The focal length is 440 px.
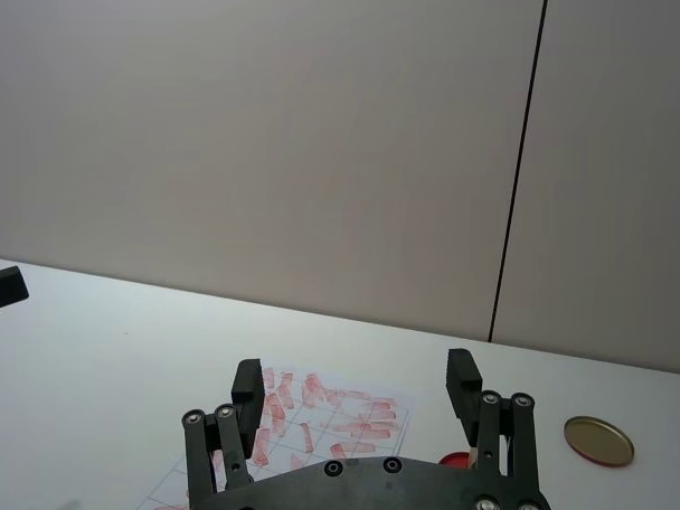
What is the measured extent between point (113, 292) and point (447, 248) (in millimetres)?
547

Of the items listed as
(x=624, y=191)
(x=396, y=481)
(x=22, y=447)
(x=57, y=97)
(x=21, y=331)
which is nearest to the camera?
(x=396, y=481)

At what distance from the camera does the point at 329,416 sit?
491mm

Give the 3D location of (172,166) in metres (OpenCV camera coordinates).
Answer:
(-0.257, -0.137, 0.677)

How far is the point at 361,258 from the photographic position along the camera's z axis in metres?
0.647

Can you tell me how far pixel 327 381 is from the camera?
1.791 ft

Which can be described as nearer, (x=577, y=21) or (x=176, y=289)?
(x=577, y=21)

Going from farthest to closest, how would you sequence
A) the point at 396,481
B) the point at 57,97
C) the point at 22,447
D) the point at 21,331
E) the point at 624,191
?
the point at 57,97
the point at 21,331
the point at 624,191
the point at 22,447
the point at 396,481

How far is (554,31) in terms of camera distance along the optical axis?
0.476 metres

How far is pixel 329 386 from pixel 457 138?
345 mm

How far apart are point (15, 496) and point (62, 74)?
1.908ft

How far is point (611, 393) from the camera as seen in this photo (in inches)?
21.20

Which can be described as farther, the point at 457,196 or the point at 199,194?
the point at 199,194

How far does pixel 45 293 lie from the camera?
2.386 feet

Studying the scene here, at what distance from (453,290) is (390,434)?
0.777 ft

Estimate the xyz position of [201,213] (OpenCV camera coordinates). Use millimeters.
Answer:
(-218, -66, 696)

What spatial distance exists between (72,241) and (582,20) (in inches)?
33.37

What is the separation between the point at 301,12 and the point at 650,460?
0.635m

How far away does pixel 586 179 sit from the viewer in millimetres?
522

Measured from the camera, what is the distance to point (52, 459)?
43.0cm

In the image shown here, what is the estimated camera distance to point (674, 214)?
0.510 metres

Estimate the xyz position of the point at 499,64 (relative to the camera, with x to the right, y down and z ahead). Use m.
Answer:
(0.183, -0.220, 0.503)

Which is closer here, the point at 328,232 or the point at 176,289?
the point at 328,232
